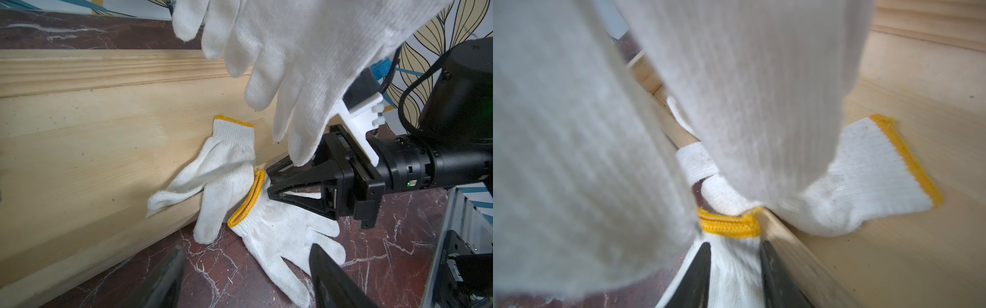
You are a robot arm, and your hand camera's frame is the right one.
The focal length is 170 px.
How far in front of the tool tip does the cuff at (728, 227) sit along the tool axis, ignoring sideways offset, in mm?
Approximately 11 millimetres.

